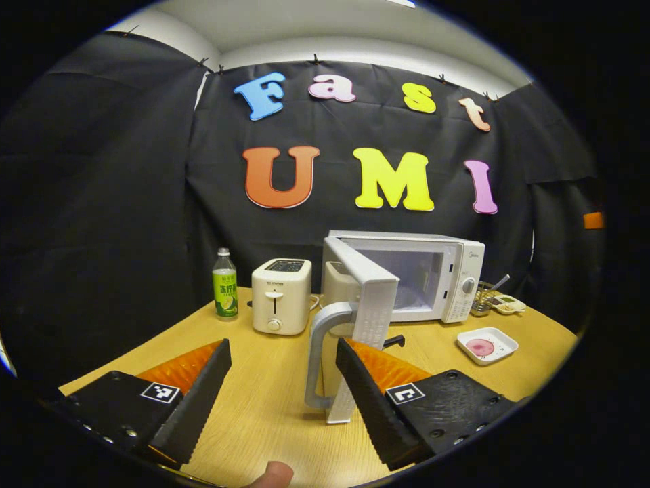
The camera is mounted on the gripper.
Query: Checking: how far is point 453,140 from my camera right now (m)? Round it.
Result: 0.79 m
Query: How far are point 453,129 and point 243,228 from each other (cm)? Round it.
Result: 113 cm
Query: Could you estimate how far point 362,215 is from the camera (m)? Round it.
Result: 0.81 m
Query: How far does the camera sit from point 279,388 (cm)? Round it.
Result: 26 cm
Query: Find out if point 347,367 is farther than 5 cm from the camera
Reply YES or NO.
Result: YES
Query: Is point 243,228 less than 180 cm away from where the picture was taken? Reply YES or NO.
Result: YES
